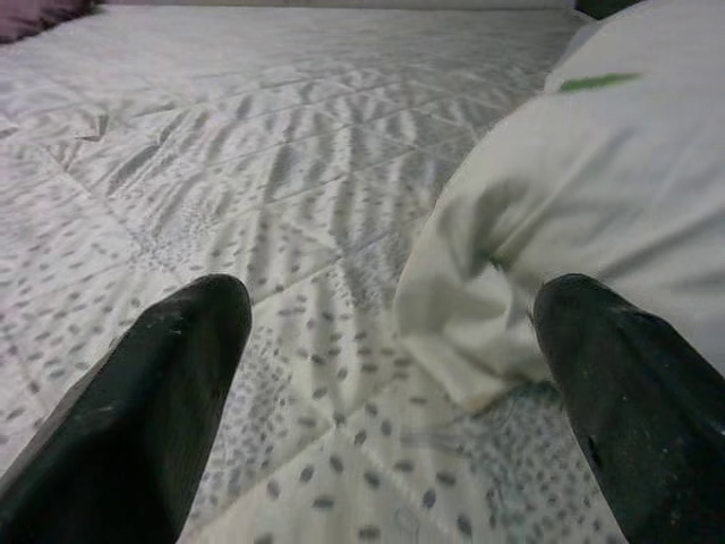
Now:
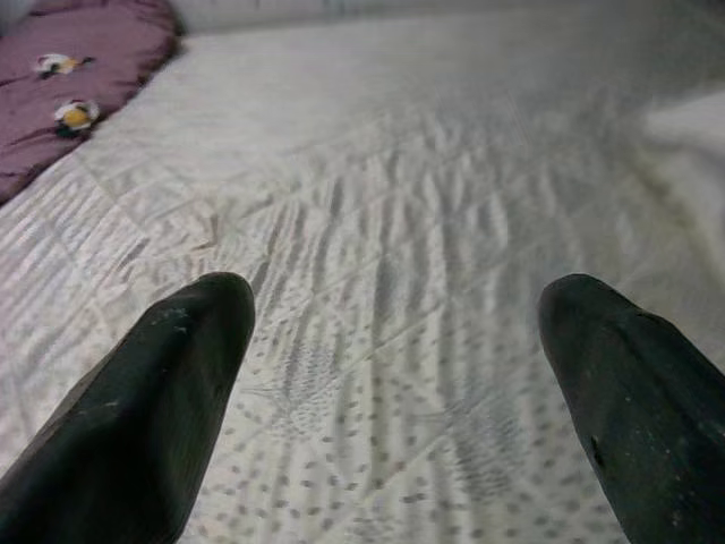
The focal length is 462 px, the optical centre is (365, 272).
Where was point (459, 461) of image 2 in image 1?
[346, 283]
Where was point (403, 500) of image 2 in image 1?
[280, 313]
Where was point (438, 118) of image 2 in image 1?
[357, 66]
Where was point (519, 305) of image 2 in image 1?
[422, 179]
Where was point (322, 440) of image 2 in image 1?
[188, 269]
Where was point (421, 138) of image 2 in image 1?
[338, 77]
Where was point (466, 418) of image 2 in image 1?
[358, 253]
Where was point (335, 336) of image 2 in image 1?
[223, 194]
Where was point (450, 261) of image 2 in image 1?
[355, 149]
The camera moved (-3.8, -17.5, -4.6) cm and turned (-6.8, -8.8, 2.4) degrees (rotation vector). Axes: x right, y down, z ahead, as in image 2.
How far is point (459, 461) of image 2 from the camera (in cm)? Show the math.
In image 1: (346, 283)
Lens distortion: small
Corrected for the turn = (346, 283) rotated by (6.8, 8.8, -2.4) degrees = (417, 227)
Parallax in y = 227 - 461 = -234 px
Pixels from centre = 227 - 272 = -45 px
Depth = (focal length * move down - pixels from centre * move ahead) / parallax = (462 * (-17.5) - (-45) * (-4.6)) / (-234) = (-8085 - 207) / (-234) = -8292 / (-234) = 35.4 cm
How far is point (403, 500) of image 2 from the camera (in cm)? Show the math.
In image 1: (280, 313)
Lens distortion: small
Corrected for the turn = (280, 313) rotated by (6.8, 8.8, -2.4) degrees = (353, 260)
Parallax in y = 260 - 500 = -240 px
Pixels from centre = 260 - 272 = -12 px
Depth = (focal length * move down - pixels from centre * move ahead) / parallax = (462 * (-17.5) - (-12) * (-4.6)) / (-240) = (-8085 - 55.2) / (-240) = -8140.2 / (-240) = 33.9 cm
